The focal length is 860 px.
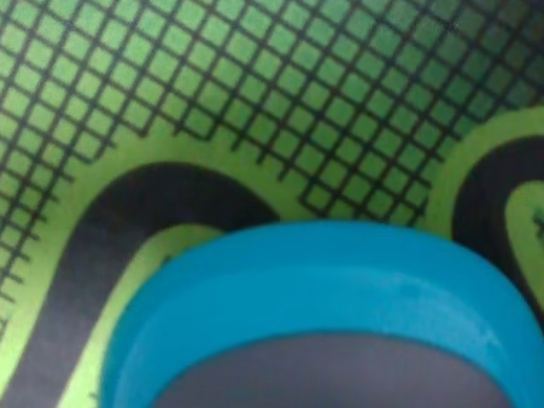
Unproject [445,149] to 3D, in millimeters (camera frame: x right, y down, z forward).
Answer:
(22, -7, 111)

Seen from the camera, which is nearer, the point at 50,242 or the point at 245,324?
the point at 245,324

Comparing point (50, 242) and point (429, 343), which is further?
point (50, 242)

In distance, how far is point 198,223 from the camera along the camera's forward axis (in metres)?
0.12

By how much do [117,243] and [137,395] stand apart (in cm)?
3.1

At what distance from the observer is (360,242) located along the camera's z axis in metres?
0.10

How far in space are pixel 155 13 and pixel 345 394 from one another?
5.3cm

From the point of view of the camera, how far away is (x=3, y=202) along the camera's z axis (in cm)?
12.0

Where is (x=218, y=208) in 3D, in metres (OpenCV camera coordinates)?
(-0.007, 0.001, 0.117)

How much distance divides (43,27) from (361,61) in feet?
0.13

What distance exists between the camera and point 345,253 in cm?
9.3

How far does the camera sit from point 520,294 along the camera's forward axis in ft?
0.35

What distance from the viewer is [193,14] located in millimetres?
110

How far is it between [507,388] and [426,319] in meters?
0.01

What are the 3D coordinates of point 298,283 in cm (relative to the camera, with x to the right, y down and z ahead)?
(0.3, 0.8, 9.1)

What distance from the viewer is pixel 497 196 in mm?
112

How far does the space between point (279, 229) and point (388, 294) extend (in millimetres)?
15

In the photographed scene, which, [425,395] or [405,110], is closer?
[425,395]

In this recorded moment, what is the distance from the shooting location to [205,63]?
0.11 metres

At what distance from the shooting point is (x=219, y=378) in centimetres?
9.0
